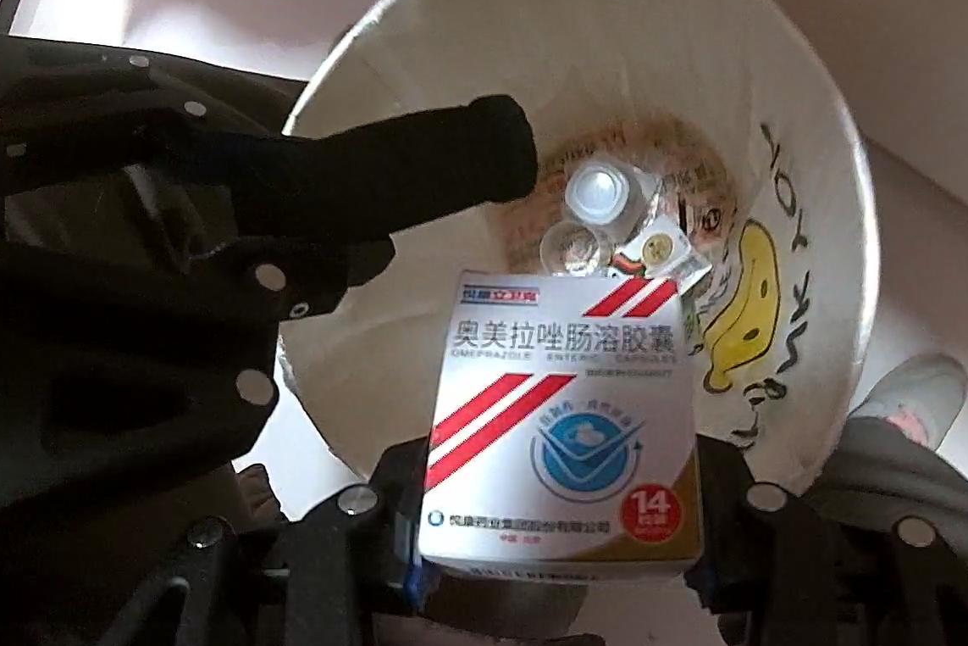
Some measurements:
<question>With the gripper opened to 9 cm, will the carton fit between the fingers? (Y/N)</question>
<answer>Y</answer>
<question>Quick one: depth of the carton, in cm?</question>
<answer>8 cm</answer>
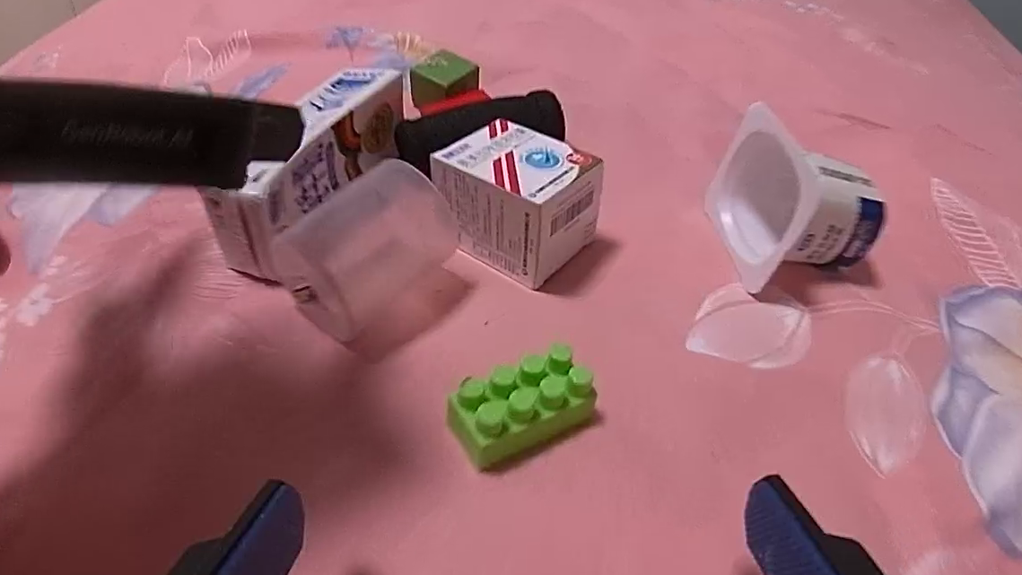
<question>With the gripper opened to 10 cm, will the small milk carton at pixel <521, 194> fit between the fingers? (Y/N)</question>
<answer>Y</answer>
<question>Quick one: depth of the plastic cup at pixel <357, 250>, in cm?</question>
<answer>19 cm</answer>
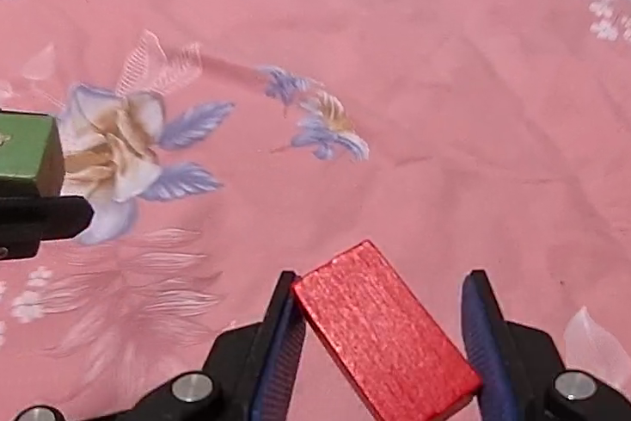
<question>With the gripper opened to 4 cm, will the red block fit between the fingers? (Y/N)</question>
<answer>Y</answer>
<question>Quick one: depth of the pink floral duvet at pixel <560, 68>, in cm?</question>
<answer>53 cm</answer>
